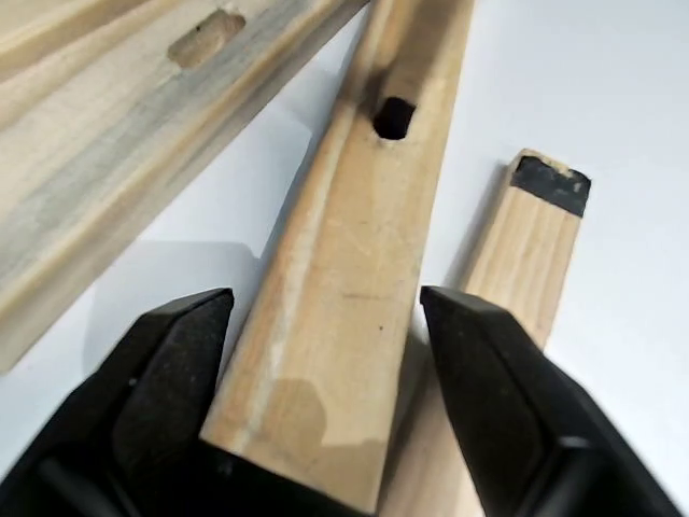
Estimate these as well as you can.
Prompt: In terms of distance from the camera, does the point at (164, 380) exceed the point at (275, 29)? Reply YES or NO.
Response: NO

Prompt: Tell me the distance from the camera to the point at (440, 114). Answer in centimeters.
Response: 12.0

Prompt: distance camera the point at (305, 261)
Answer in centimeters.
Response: 9.5

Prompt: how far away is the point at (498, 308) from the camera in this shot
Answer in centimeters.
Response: 7.5

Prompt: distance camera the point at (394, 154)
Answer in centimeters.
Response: 11.4

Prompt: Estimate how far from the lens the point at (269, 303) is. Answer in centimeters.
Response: 9.0

